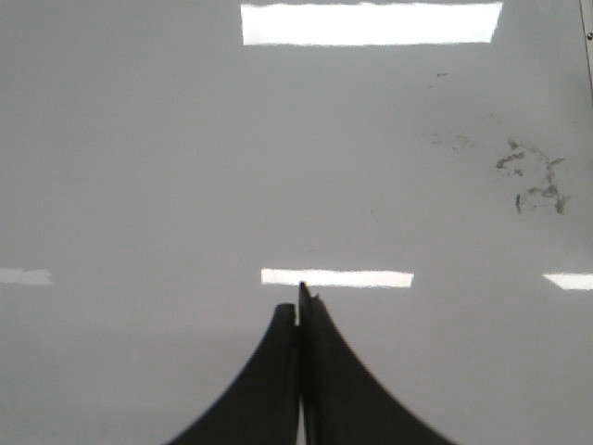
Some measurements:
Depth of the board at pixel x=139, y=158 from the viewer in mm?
357 mm

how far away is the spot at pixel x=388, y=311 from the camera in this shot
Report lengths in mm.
332 mm

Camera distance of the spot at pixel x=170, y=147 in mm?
359 mm

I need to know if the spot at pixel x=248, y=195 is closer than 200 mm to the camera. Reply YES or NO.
NO

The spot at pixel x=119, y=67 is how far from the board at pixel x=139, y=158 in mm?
79 mm

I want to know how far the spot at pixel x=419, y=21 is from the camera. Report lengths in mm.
377 mm

